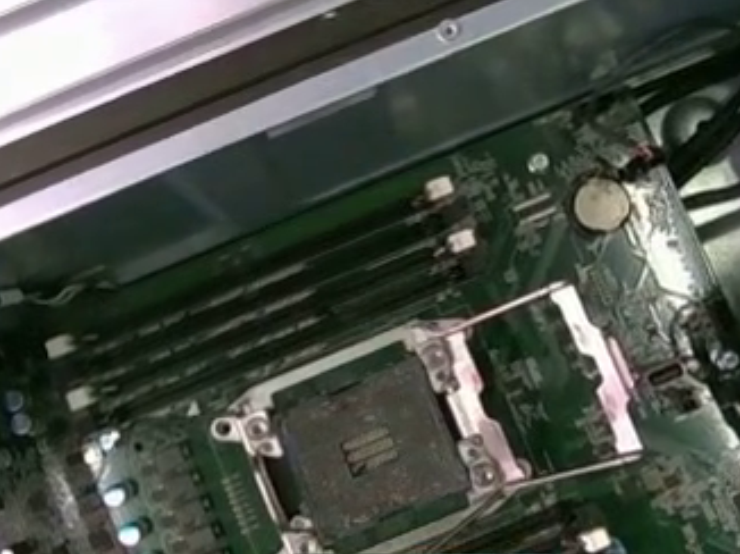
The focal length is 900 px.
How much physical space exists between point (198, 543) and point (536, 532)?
12.2 centimetres

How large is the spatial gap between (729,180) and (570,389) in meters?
0.107

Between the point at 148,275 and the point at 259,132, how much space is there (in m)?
0.159

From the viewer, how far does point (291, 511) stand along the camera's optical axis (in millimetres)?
327

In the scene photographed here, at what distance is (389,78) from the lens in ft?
0.624

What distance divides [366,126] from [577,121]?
11.2 centimetres

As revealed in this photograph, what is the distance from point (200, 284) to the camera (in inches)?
13.19

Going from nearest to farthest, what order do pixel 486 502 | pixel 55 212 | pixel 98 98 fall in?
pixel 55 212, pixel 486 502, pixel 98 98

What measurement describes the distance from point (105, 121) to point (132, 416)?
0.167 meters

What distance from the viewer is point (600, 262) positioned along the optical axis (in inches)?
13.20

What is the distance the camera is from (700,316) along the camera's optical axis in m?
0.333

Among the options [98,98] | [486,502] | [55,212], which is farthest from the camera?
[98,98]

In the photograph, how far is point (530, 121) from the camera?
0.340 meters

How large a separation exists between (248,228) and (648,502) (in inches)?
7.00

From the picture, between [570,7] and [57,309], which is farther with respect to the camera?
[57,309]

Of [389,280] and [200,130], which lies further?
[389,280]

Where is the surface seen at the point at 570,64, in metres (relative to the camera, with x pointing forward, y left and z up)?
(0.279, -0.062, 0.065)

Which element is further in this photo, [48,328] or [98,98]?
[98,98]

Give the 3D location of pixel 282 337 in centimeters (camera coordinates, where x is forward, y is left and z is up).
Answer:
(33.3, 3.2, -2.2)

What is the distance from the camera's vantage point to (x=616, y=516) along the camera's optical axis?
1.072ft

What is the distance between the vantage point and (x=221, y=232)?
33.2cm

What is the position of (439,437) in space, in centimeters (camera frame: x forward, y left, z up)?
(32.6, -2.5, -5.8)

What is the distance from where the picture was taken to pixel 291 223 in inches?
13.24
